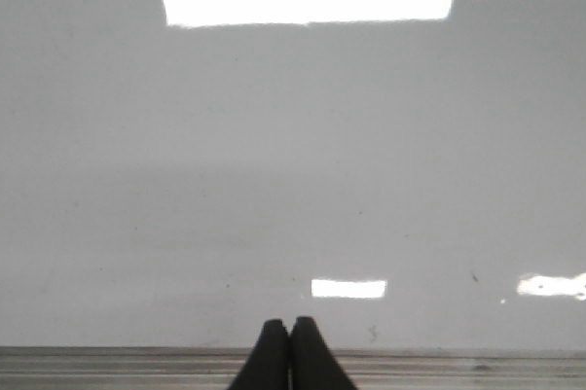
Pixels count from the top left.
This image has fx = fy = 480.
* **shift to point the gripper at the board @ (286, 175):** left by 0.001 m / up by 0.028 m
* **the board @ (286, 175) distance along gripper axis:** 0.065 m
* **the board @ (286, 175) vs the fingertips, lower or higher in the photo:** higher
